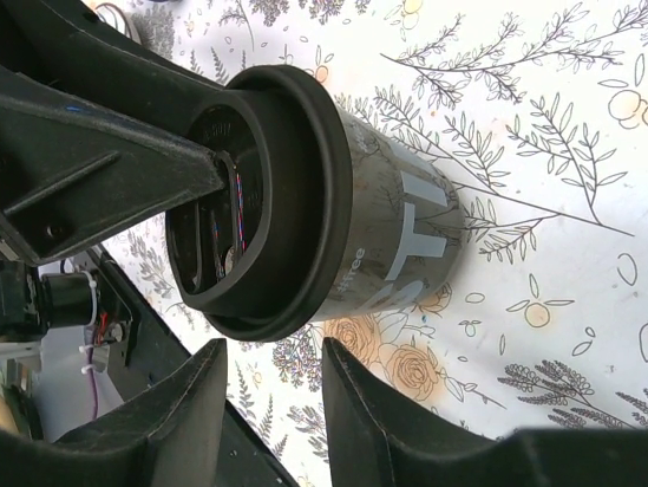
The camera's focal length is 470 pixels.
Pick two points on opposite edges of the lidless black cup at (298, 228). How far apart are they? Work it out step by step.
True size ≈ 8.7 cm
Edges: (222, 333), (372, 128)
Size in pixels = √((372 − 222)² + (333 − 128)²) = 254 px
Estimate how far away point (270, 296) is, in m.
0.139
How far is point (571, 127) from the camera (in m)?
0.166
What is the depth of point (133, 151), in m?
0.152
